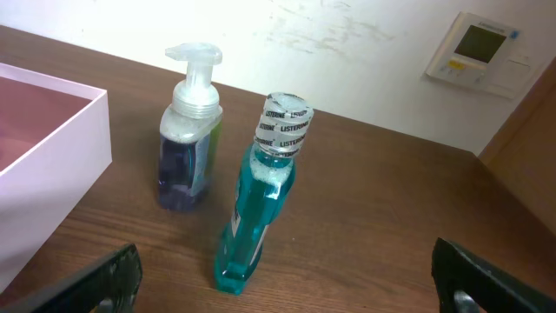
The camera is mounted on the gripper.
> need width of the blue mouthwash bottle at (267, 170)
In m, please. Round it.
About 0.04 m across.
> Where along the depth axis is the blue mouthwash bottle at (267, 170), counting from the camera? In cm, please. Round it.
Estimated at 19 cm.
